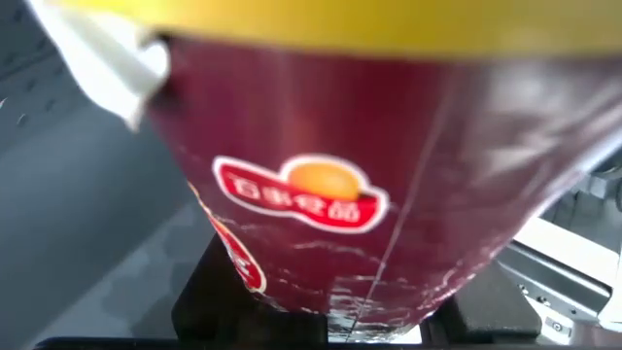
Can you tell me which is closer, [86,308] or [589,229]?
[86,308]

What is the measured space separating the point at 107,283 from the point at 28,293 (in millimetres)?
50

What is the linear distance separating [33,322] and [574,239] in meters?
0.532

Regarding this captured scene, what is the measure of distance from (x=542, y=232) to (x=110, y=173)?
473 mm

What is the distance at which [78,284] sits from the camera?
0.221 metres

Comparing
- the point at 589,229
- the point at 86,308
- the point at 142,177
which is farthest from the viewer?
the point at 589,229

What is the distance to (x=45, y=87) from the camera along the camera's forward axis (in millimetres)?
265

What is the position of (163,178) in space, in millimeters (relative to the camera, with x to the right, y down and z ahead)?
(-126, -1, 270)

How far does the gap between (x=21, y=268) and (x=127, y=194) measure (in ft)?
0.271

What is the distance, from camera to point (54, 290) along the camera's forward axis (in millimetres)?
218

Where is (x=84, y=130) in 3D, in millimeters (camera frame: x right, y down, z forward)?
(-205, -43, 283)

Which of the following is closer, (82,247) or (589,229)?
(82,247)

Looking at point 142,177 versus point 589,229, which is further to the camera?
point 589,229

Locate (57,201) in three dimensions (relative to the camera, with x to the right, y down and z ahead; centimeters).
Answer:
(-20.1, 1.8, 24.9)

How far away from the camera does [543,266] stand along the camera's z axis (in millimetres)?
369

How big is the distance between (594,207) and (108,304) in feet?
1.792

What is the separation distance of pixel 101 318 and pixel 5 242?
96mm

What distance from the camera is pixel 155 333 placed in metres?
0.210

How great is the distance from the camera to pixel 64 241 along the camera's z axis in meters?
0.234

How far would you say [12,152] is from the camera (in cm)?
26.4

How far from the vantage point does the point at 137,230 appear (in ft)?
0.804

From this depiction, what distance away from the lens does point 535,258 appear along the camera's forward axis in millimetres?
373

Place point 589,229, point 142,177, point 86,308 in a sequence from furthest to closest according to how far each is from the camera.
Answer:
point 589,229, point 142,177, point 86,308
